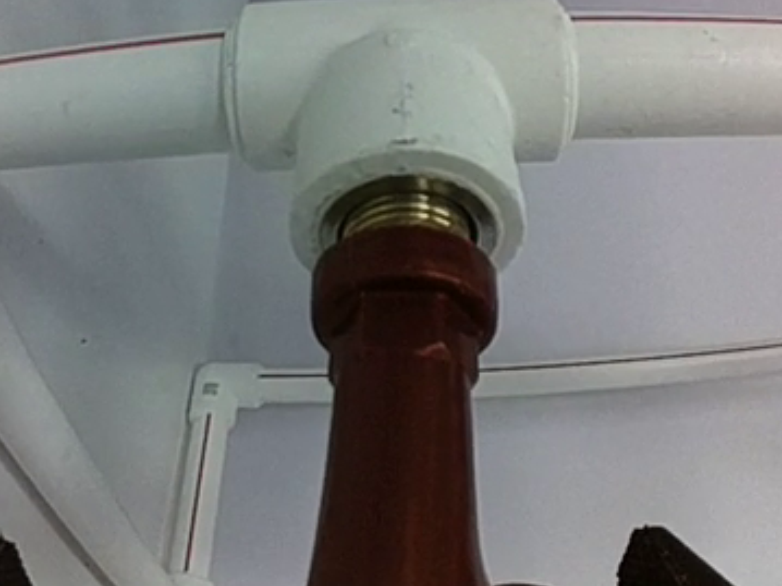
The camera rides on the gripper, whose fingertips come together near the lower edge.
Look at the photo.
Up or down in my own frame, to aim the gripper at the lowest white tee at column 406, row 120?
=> up
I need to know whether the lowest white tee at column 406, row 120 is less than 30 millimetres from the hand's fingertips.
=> no
